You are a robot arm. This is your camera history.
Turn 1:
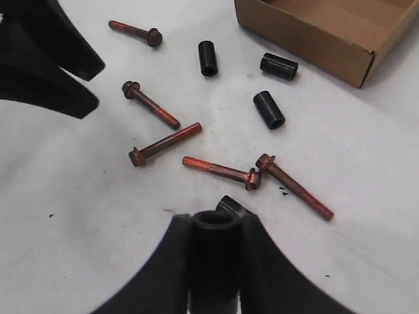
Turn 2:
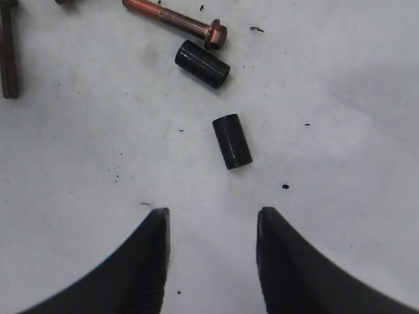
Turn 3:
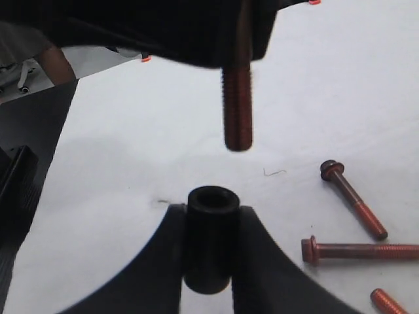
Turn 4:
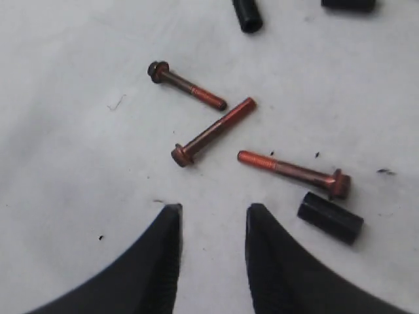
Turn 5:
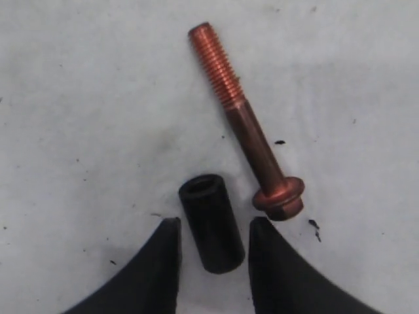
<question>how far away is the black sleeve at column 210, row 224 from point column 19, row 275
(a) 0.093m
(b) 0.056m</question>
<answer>(a) 0.093m</answer>
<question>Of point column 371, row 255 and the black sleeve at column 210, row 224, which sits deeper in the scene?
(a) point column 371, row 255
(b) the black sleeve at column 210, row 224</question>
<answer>(a) point column 371, row 255</answer>
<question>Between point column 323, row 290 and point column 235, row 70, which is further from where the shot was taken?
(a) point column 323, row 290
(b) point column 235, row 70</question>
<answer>(b) point column 235, row 70</answer>
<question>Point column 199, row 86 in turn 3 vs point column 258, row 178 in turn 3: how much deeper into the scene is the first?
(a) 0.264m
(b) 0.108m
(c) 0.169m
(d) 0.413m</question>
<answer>(c) 0.169m</answer>
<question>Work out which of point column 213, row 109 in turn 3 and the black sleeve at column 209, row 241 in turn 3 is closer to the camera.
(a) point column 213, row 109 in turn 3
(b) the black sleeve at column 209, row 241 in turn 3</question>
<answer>(b) the black sleeve at column 209, row 241 in turn 3</answer>
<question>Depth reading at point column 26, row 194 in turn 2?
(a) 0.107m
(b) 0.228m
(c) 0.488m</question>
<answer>(b) 0.228m</answer>
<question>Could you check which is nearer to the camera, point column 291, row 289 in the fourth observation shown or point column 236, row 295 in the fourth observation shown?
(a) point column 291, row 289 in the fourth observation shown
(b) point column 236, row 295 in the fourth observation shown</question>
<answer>(a) point column 291, row 289 in the fourth observation shown</answer>
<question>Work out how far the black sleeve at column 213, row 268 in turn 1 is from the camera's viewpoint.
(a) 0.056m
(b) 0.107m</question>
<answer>(b) 0.107m</answer>
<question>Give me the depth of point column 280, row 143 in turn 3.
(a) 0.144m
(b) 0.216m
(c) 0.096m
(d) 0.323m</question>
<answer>(d) 0.323m</answer>
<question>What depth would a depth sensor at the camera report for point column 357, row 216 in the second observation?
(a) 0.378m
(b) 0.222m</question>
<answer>(b) 0.222m</answer>
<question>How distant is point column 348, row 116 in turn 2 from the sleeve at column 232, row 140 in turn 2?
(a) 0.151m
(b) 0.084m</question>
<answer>(b) 0.084m</answer>
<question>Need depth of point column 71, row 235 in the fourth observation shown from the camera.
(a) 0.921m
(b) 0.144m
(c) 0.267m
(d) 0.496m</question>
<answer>(c) 0.267m</answer>
